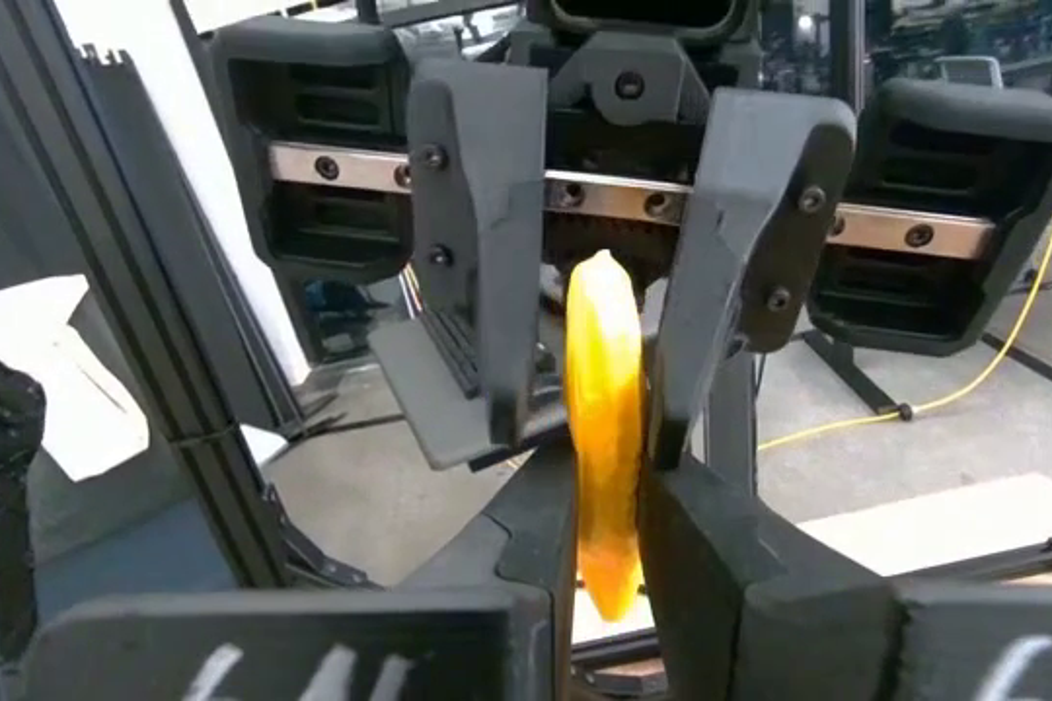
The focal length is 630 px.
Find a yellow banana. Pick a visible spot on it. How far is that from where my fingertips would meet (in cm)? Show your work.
Where the fingertips would meet: at (613, 459), depth ≈ 10.9 cm
Yellow banana: at (602, 314), depth ≈ 10.3 cm
Forward = object depth - fingertip depth = 10.3 - 10.9 = -0.6 cm
Right of the fingertips ≈ -0.2 cm
Down from the fingertips ≈ -2.5 cm
Total distance = √(forward² + right² + down²) = √((-0.6)² + (-0.2)² + (-2.5)²) = 2.6 cm
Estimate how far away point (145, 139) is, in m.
2.730
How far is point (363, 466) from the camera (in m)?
2.767
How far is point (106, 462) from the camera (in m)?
1.469
